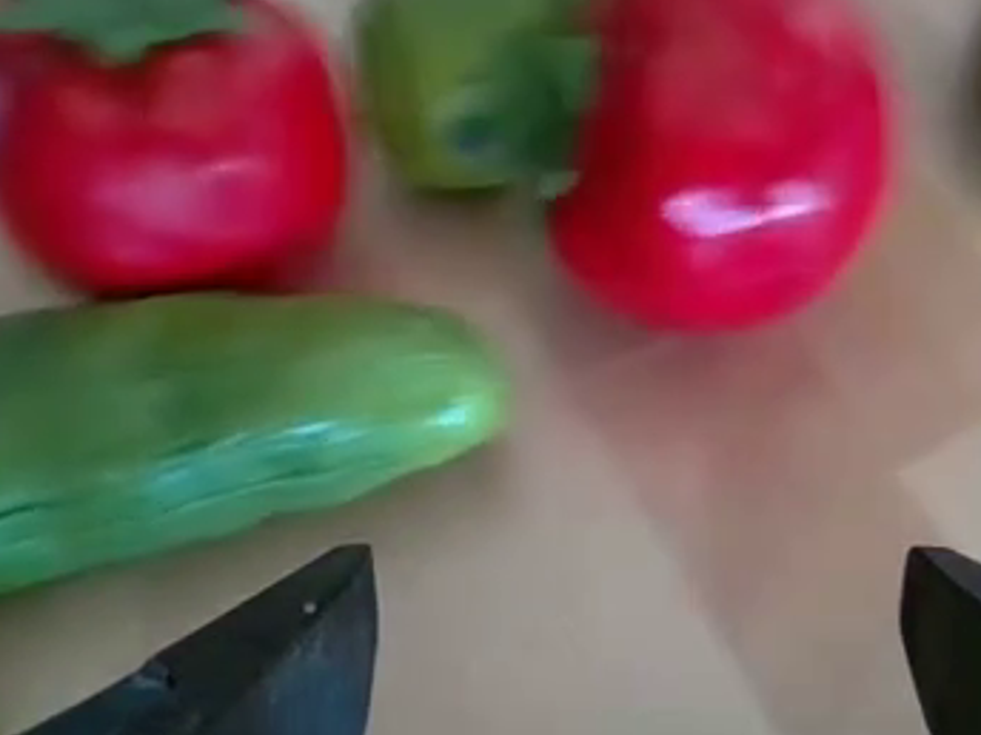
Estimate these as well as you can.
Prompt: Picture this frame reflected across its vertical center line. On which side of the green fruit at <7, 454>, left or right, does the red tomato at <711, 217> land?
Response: left

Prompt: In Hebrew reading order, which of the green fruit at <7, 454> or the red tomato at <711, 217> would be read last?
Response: the green fruit

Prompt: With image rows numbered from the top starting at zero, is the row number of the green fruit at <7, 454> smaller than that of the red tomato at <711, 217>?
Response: no

